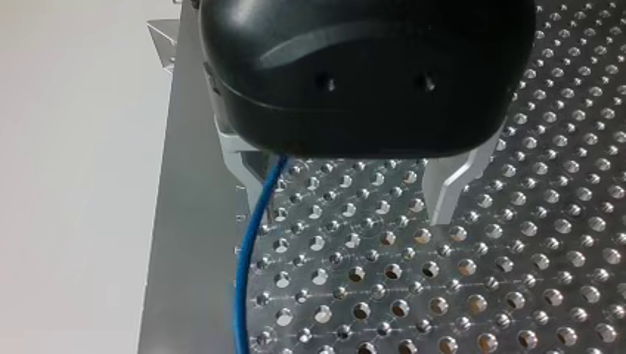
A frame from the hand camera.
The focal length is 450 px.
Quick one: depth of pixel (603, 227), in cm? 25.4 centimeters
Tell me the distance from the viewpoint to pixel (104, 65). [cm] 34.4 centimeters
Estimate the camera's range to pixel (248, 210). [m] 0.262 meters
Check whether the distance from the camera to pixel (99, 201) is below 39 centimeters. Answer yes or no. yes
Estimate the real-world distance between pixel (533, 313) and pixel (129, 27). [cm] 35.9 centimeters
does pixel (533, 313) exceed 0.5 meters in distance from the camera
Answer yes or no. no
